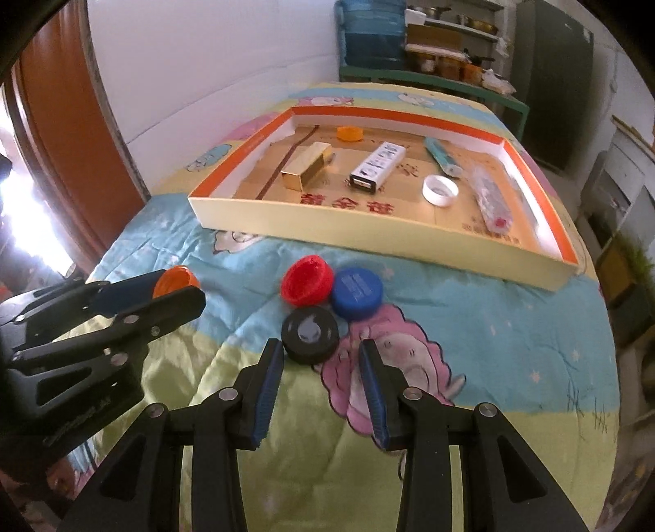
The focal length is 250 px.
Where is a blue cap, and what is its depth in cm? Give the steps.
Location: (356, 293)
Edge pixels: (357, 267), (357, 321)
Size in the image = 321 − 267 = 54 px
Actual size ≈ 3.1 cm
Depth = focal length × actual size ÷ size in the image = 250 × 3.1 ÷ 54 = 14.4 cm
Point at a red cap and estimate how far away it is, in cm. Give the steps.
Location: (307, 280)
Edge pixels: (307, 255), (307, 306)
Size in the image = 306 − 255 = 51 px
Actual size ≈ 3.0 cm
Depth = focal length × actual size ÷ size in the image = 250 × 3.0 ÷ 51 = 14.7 cm
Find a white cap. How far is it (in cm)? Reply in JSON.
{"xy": [440, 190], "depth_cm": 19.2}
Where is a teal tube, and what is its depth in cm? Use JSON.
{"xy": [442, 157], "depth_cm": 21.6}
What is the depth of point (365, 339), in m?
0.119
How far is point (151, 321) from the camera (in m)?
0.094
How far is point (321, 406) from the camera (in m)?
0.112
